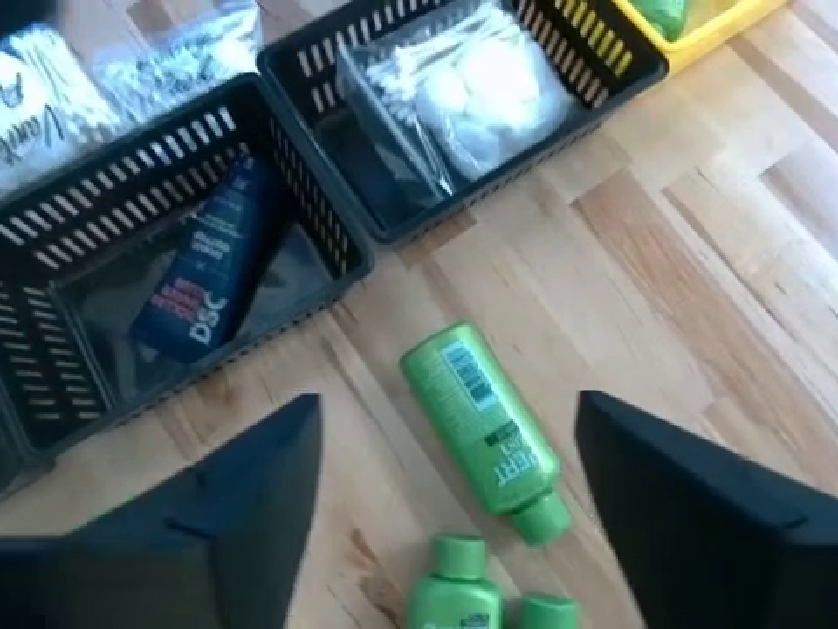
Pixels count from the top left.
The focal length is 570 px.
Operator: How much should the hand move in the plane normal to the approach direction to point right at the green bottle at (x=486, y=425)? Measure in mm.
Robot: Right by 23 millimeters and down by 72 millimeters
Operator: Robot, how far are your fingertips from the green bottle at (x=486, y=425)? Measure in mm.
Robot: Roughly 136 millimeters
